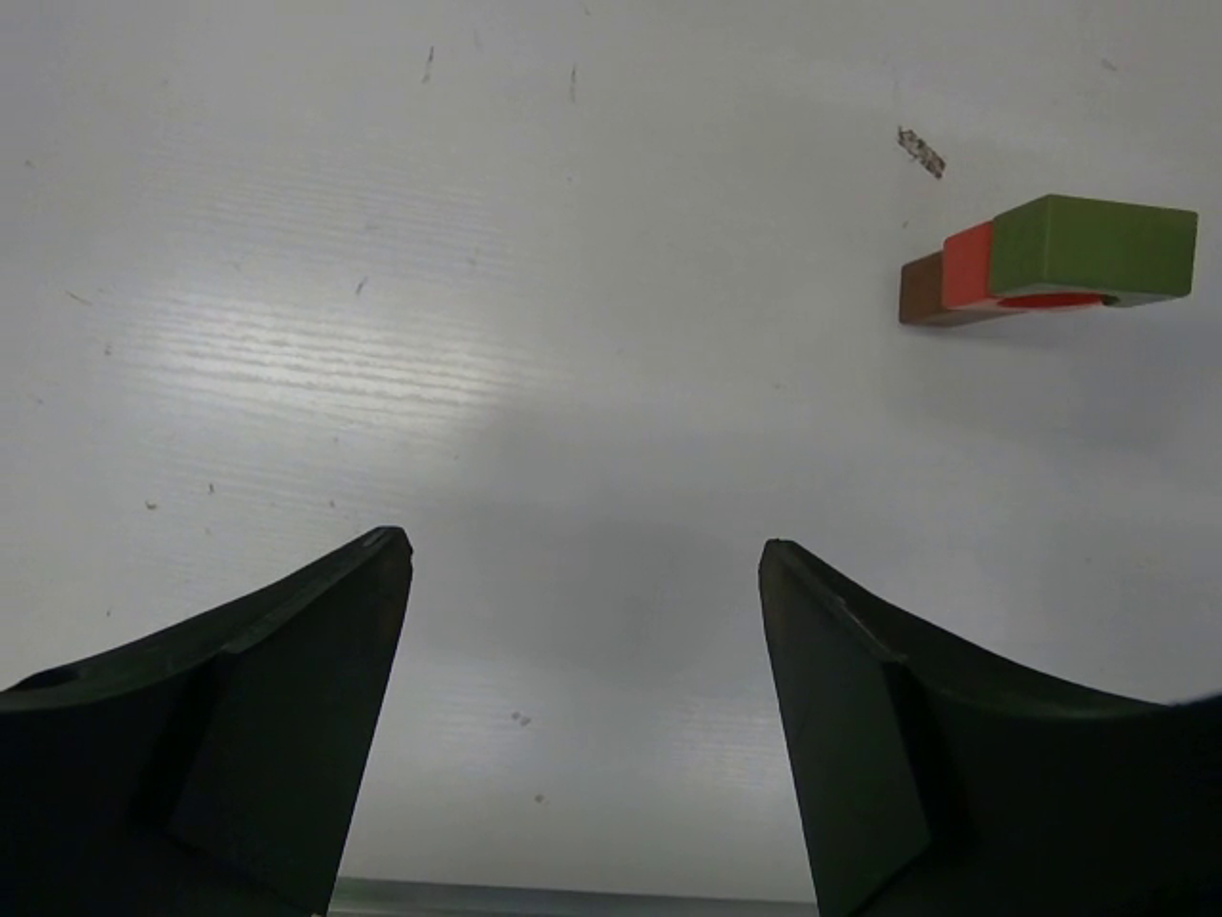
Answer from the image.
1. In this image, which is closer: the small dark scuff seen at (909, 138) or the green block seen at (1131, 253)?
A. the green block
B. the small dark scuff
A.
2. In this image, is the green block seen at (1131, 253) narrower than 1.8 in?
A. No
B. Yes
B.
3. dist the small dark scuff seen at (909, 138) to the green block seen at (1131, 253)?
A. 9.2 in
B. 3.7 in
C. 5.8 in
C.
